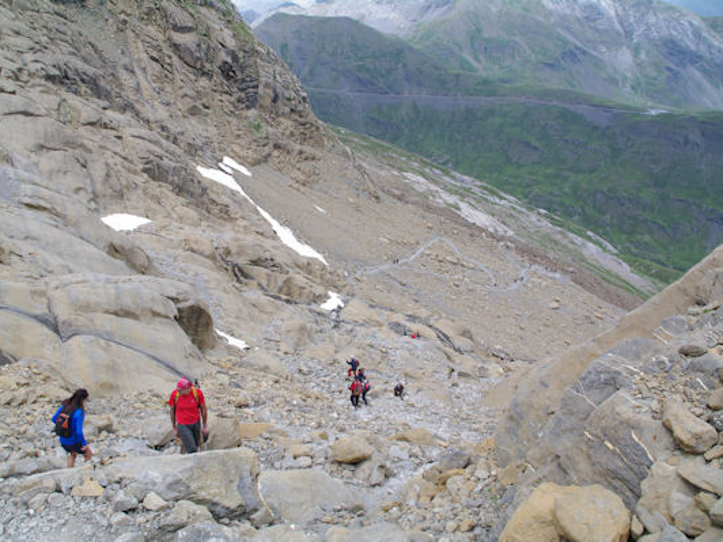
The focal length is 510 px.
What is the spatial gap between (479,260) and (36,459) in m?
47.9

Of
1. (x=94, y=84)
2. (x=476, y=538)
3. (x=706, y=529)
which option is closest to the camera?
(x=706, y=529)

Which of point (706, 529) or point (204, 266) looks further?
point (204, 266)

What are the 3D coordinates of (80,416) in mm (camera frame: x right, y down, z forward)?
(-3971, 2058, 7182)

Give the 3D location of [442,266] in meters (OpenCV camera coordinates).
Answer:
(7.04, -0.35, 44.97)

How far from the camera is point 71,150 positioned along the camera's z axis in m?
20.6

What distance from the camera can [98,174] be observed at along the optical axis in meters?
21.2

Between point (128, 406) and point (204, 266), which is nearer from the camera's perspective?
point (128, 406)

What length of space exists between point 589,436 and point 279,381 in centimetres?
950

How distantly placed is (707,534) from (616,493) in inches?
58.8

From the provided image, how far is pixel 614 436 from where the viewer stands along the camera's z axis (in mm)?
6870

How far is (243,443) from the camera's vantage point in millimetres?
10031

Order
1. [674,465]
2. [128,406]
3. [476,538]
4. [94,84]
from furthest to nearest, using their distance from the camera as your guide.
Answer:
[94,84] → [128,406] → [476,538] → [674,465]

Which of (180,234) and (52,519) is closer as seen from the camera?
(52,519)

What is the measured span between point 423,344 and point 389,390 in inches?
276

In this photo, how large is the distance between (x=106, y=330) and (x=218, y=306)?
7.20m

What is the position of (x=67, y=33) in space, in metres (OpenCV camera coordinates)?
(-17.67, -14.28, 30.47)

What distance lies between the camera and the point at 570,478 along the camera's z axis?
23.6 ft

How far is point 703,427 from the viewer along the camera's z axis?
19.9ft

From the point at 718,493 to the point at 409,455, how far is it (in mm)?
7024

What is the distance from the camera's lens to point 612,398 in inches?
288

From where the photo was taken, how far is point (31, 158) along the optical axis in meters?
18.7

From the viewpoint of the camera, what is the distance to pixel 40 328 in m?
9.84
